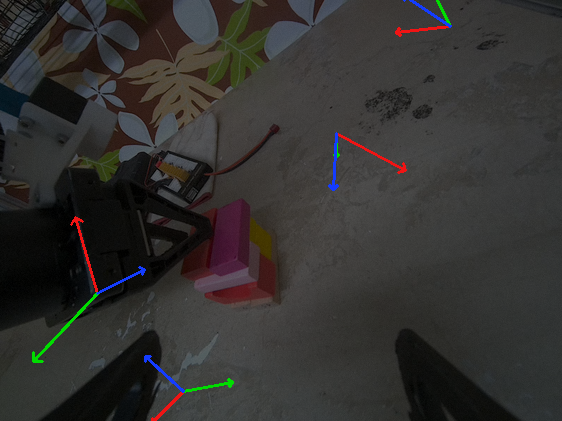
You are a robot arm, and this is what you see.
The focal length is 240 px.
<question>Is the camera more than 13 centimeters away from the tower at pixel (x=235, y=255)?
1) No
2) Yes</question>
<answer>2) Yes</answer>
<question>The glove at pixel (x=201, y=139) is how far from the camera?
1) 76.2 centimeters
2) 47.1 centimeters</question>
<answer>2) 47.1 centimeters</answer>
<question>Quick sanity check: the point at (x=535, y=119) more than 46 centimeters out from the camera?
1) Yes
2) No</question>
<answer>2) No</answer>
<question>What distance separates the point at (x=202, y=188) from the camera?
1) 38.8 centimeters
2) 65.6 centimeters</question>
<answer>1) 38.8 centimeters</answer>
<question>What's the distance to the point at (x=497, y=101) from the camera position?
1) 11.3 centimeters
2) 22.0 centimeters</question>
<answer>2) 22.0 centimeters</answer>
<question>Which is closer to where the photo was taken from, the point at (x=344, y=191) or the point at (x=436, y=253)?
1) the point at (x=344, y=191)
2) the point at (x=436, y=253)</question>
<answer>2) the point at (x=436, y=253)</answer>
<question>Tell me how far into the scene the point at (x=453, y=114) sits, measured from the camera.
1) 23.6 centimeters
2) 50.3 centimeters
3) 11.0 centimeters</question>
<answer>1) 23.6 centimeters</answer>
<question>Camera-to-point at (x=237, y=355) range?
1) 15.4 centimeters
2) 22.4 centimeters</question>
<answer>2) 22.4 centimeters</answer>
